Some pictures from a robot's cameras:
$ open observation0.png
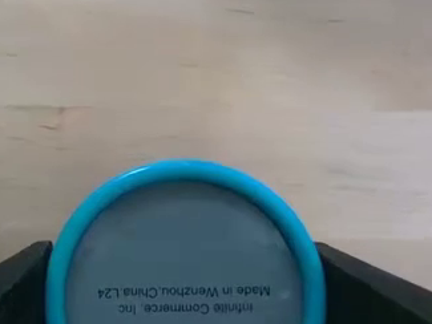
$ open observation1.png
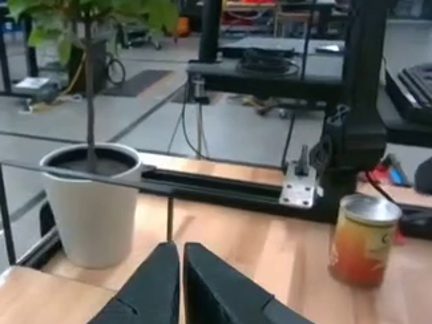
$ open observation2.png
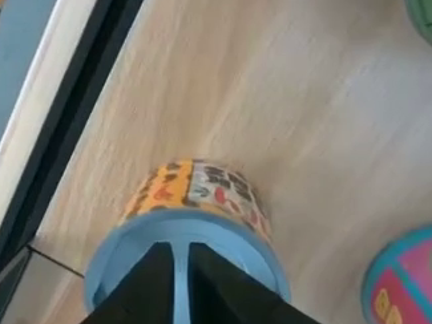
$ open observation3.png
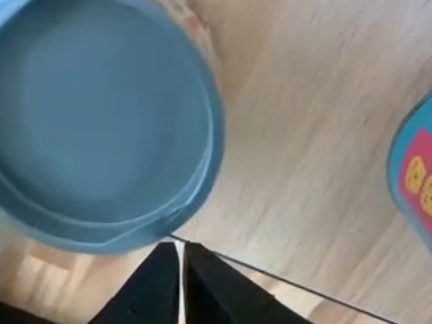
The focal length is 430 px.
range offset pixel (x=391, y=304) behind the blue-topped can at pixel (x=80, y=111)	6 cm
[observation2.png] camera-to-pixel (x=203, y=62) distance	17 cm
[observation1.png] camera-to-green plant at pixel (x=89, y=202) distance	50 cm
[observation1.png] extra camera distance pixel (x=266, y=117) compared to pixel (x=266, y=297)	400 cm
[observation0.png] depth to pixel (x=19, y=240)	14 cm
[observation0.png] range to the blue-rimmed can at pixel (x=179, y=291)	9 cm
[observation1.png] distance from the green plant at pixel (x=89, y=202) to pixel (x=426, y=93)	91 cm
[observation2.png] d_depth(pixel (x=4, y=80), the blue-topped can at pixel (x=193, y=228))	90 cm
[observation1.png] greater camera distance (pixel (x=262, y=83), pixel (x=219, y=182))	pixel (x=262, y=83)
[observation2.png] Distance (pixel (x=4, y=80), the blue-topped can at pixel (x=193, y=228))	107 cm
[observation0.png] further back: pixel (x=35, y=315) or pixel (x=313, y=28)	pixel (x=313, y=28)
